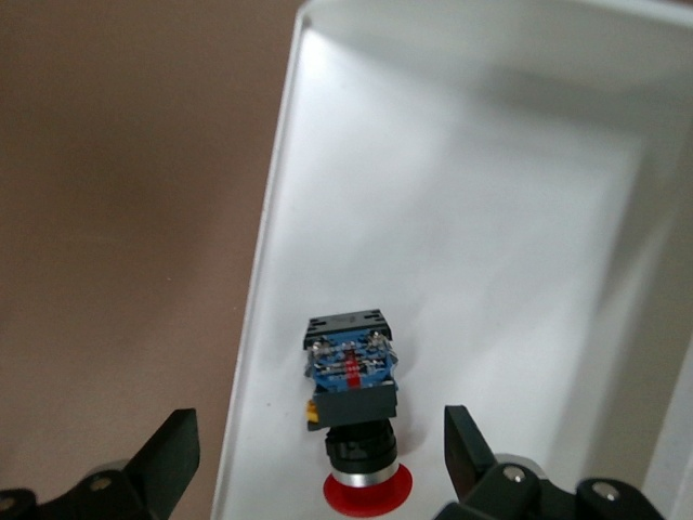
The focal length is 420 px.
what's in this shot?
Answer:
A push-button switch with a red head and blue contact section lies in a white bin on a brown surface, with black gripper fingers at the bottom edge.
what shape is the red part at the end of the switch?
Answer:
It's round, like a flat disc or mushroom cap.
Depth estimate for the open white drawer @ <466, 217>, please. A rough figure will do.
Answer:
Around 22 centimetres.
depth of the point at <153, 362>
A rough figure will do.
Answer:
Around 35 centimetres.
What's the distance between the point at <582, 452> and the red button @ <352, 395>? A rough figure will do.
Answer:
It comes to 17 centimetres.
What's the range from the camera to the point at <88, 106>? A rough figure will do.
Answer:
The depth is 31 centimetres.
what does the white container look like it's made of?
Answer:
Probably smooth plastic
